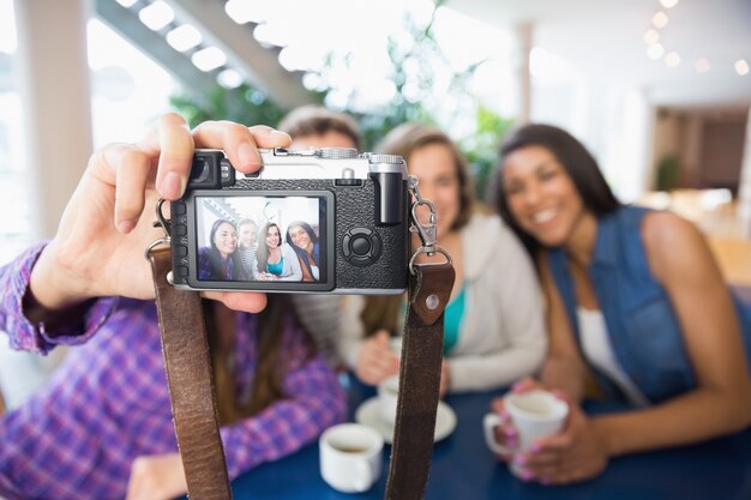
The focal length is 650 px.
Give me the range from the camera to the coffee cup saucer @ (388,428).
Answer: Its depth is about 95.4 cm.
Which of point (26,417) and the white coffee cup @ (527,421) is at the greater distance from the camera?
Answer: I think point (26,417).
Which one is more in the foreground, point (12,307) or point (467,308)?
Answer: Point (12,307), I think.
